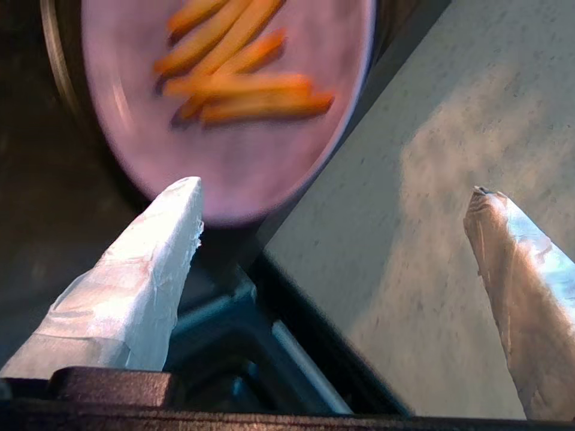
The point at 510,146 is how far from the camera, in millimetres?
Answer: The point at 510,146 sits 201mm from the camera.
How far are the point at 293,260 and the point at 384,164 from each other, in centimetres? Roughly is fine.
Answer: The estimated distance from the point at 384,164 to the point at 293,260 is 11cm.
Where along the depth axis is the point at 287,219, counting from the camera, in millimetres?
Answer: Along the camera's viewing axis, the point at 287,219 is 298mm out.
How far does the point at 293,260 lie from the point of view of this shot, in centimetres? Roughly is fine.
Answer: The point at 293,260 sits 30cm from the camera.
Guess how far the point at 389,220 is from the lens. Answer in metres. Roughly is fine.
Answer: Seen from the camera, the point at 389,220 lies at a depth of 0.25m.
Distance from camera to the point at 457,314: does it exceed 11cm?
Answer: Yes.
